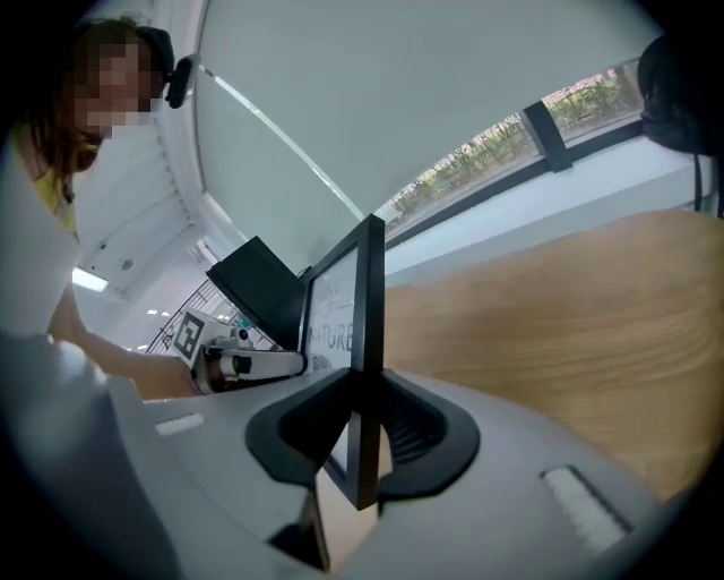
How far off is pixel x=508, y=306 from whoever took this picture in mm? 183 mm.
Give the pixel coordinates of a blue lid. I'd need a view that shows the blue lid, and this one doesn't.
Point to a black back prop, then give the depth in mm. x=260, y=289, 936 mm
